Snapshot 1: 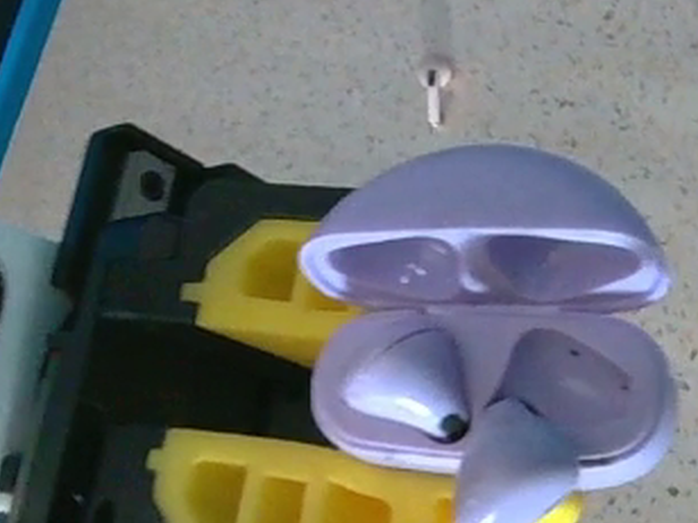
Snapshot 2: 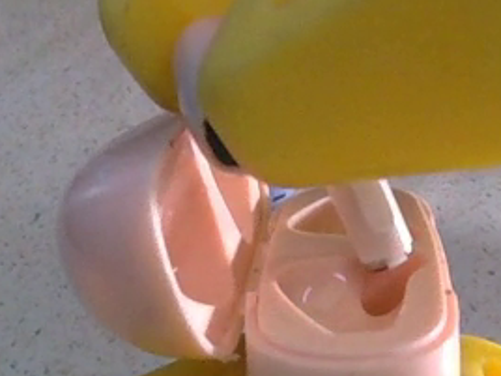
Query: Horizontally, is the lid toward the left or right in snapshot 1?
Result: right
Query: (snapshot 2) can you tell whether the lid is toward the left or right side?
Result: left
